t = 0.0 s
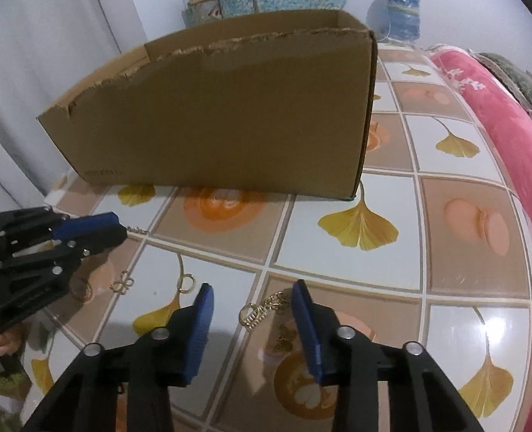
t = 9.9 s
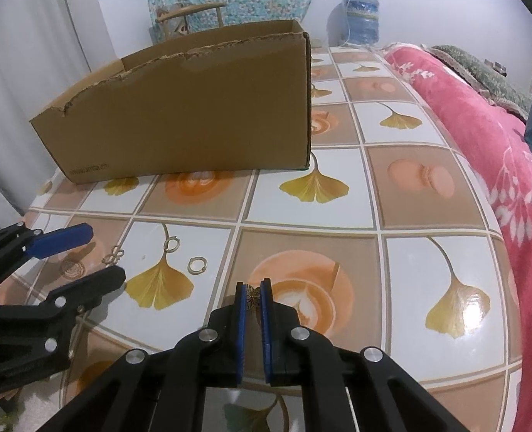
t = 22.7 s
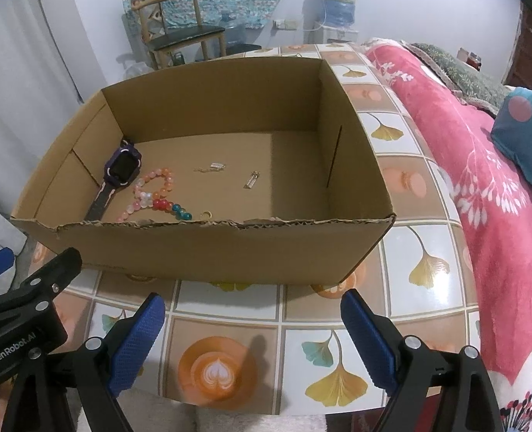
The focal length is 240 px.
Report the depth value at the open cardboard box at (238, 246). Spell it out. Fourteen centimetres
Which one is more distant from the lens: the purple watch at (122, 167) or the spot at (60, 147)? The purple watch at (122, 167)
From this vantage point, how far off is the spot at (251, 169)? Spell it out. Twenty-nine centimetres
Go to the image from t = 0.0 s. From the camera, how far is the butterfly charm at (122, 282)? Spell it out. Fifteen centimetres
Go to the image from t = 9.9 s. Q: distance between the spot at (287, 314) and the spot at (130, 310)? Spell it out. Eleven centimetres
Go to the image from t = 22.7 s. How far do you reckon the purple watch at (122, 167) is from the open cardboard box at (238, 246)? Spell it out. Twenty-two centimetres
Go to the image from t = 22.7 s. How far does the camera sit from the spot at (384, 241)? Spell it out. Twenty-three centimetres
